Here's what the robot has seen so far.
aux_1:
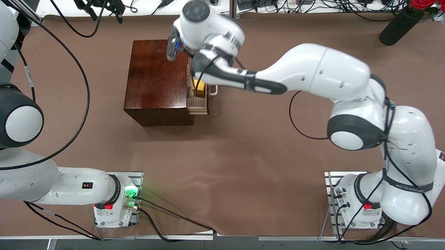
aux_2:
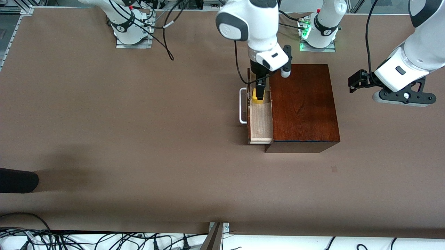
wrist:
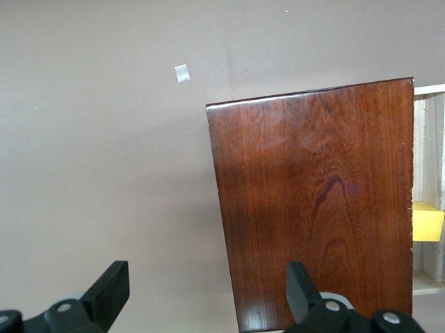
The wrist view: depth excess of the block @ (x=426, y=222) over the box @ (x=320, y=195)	5.9 cm
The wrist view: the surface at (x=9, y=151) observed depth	58.2 cm
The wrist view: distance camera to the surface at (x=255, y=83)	53.4 cm
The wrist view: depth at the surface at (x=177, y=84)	53.9 cm
